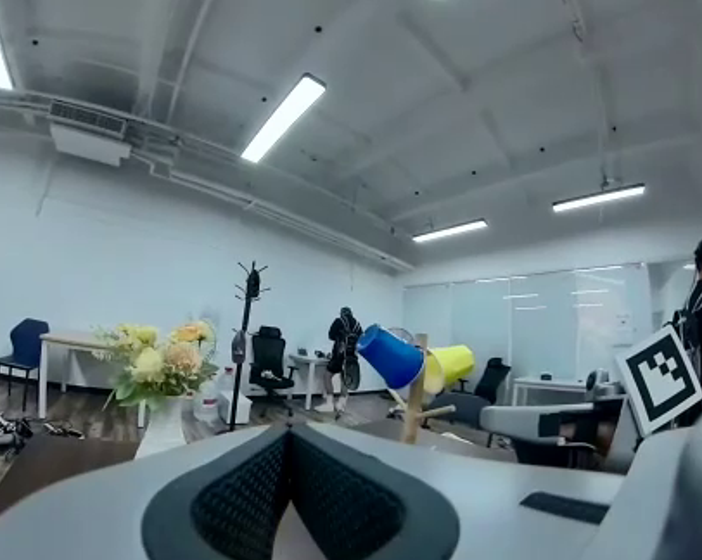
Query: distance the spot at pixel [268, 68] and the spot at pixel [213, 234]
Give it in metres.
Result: ~2.14 m.
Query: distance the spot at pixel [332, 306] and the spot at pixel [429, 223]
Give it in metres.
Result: ~2.55 m.
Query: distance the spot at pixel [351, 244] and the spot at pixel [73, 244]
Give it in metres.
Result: ~3.96 m.
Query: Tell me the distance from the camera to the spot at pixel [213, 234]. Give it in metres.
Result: ~3.17 m.
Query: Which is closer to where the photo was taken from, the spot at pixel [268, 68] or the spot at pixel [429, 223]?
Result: The spot at pixel [268, 68].
